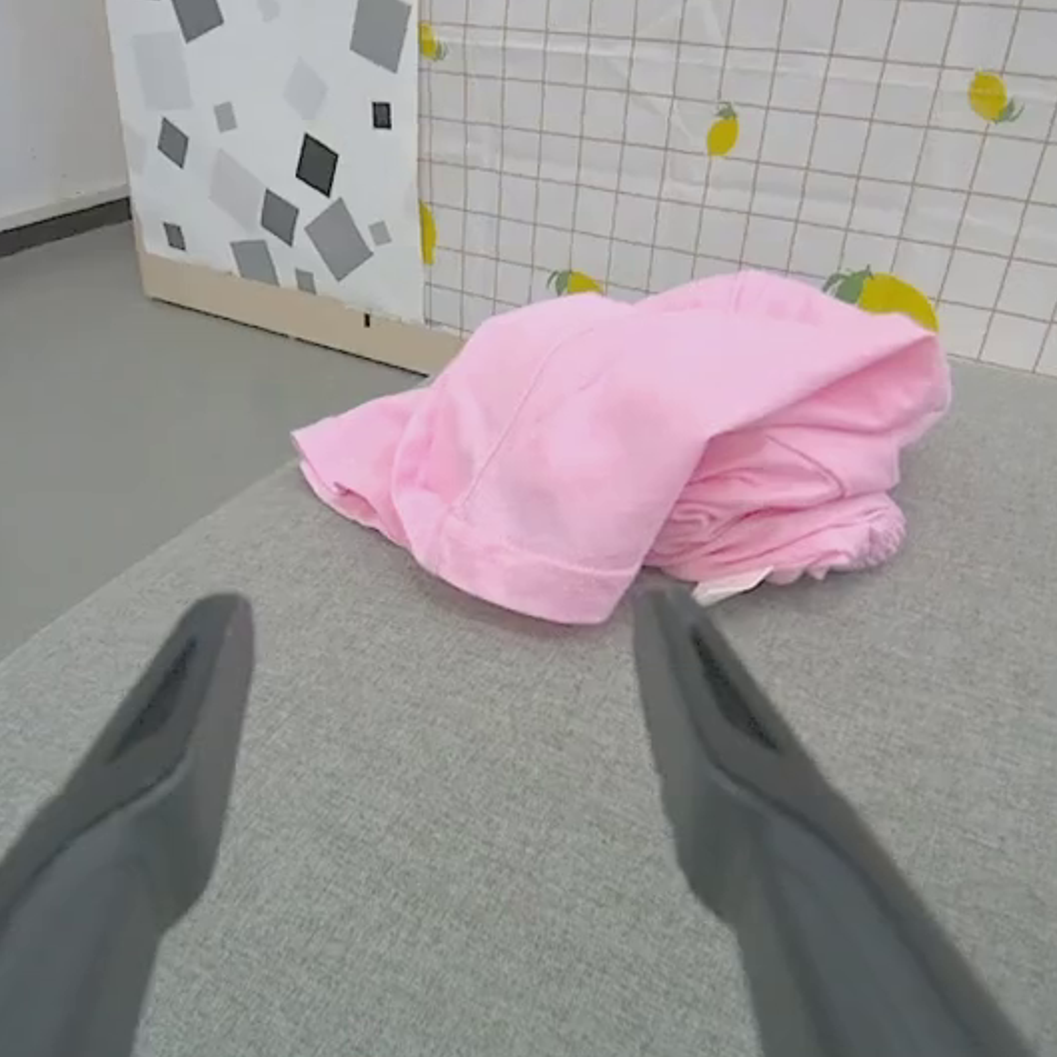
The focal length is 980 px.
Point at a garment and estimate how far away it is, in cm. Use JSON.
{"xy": [630, 438], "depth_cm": 28.7}
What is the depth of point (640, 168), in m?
1.03
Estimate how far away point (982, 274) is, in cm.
89.3
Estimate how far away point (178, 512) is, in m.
1.08
